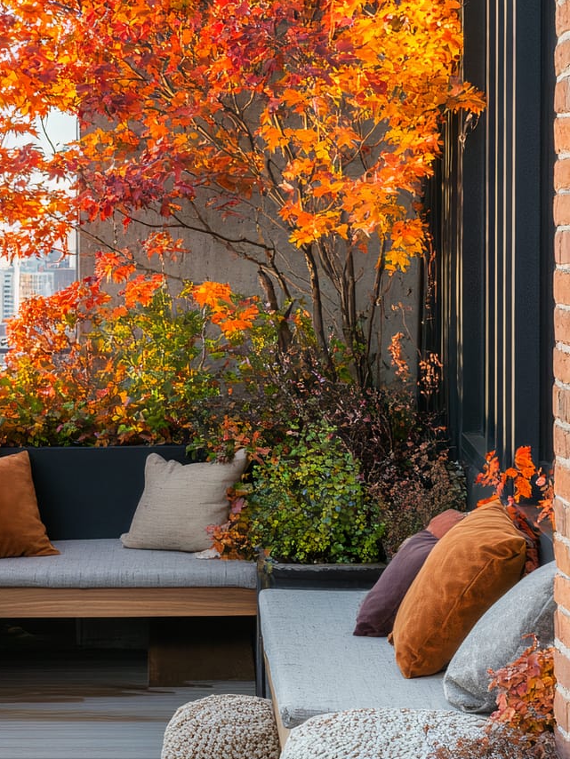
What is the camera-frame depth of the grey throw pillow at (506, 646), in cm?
253.7
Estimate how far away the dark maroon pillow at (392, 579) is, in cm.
337.9
